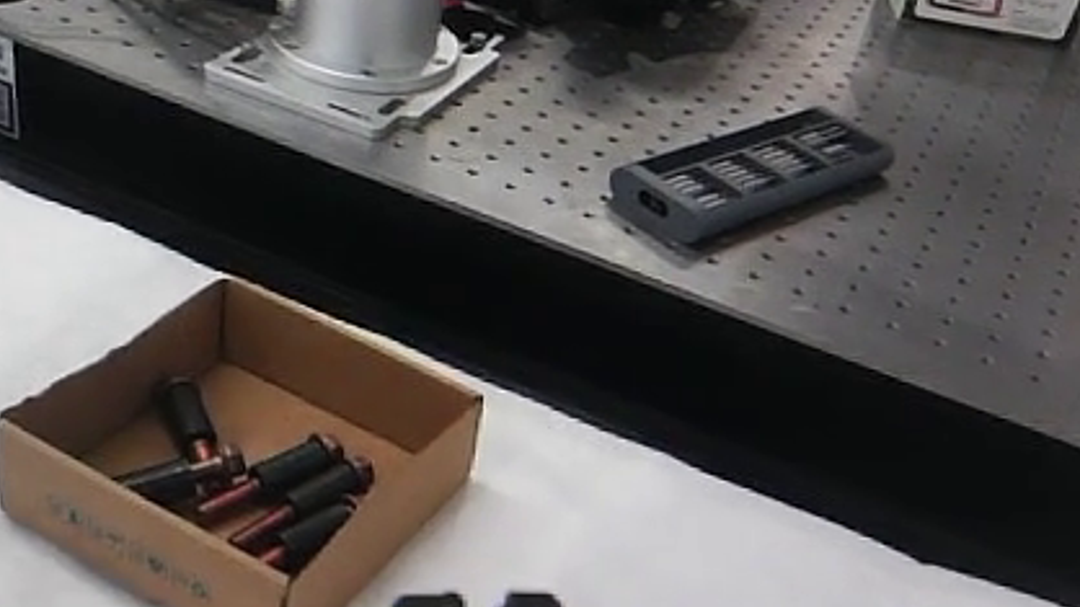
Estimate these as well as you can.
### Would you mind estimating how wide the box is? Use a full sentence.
Width-wise, the box comes in at 6.3 inches.

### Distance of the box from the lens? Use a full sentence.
The box sits 19.5 inches from the camera.

